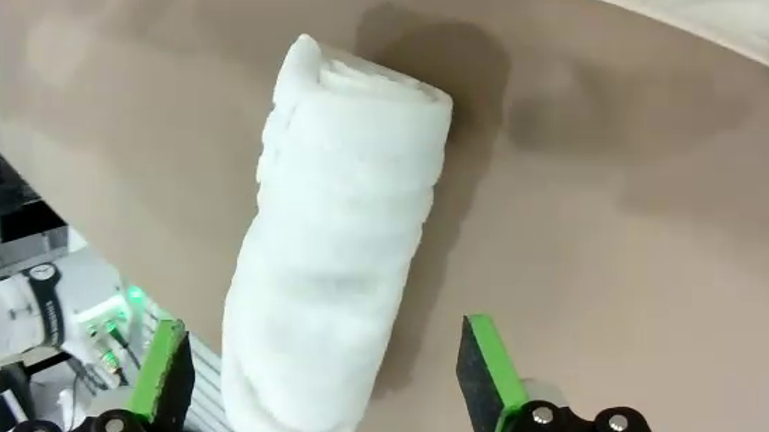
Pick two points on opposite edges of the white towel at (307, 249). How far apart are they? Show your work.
Actual size ≈ 7.7 cm
Endpoints: (245, 233), (407, 276)
Size in the image = √((407 − 245)² + (276 − 233)²) = 168 px
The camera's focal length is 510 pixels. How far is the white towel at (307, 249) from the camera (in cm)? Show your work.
Depth = focal length × actual size ÷ size in the image = 510 × 7.7 ÷ 168 = 23.4 cm
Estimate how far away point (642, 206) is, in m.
0.19
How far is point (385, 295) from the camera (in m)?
0.23
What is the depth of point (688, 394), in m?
0.19
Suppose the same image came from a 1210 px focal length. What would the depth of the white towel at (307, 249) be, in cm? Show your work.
Depth = focal length × actual size ÷ size in the image = 1210 × 7.7 ÷ 168 = 55.5 cm
